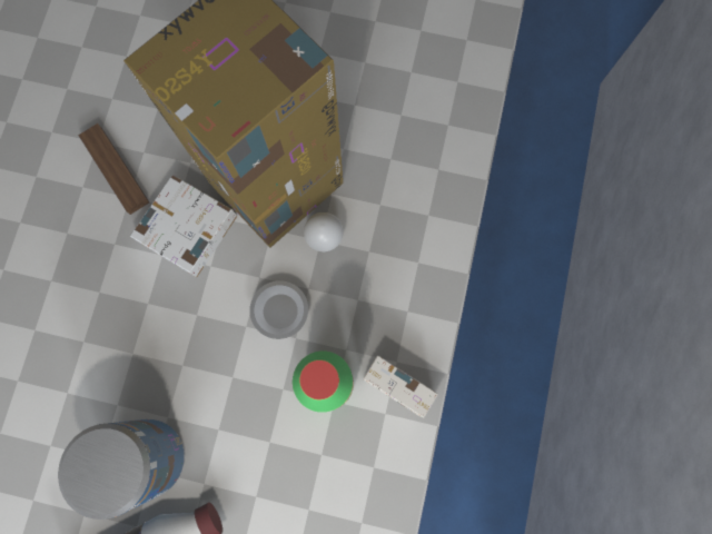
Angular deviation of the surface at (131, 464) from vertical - 90°
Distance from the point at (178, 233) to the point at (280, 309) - 12.7 cm
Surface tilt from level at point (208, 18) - 0°
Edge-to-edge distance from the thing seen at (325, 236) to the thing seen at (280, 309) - 4.0 cm
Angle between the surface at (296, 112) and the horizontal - 90°
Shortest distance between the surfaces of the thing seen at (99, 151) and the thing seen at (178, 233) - 1.5 cm
